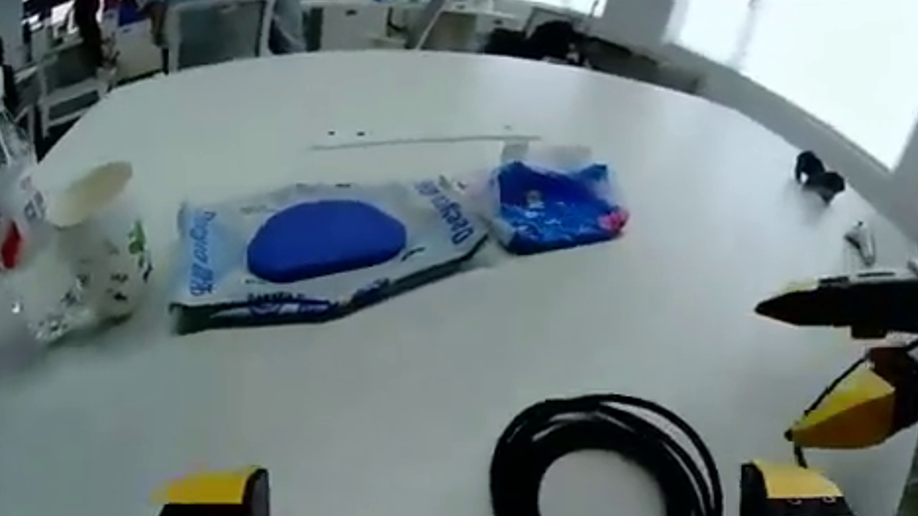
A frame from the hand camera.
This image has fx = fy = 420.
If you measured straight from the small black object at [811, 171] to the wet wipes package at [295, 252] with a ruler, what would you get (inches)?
44.7 in.

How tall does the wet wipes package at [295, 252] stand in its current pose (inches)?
0.9 in.

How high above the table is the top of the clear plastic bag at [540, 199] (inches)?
1.9 in.

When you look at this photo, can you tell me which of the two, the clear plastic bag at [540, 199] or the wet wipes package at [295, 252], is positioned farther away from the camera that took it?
The clear plastic bag.

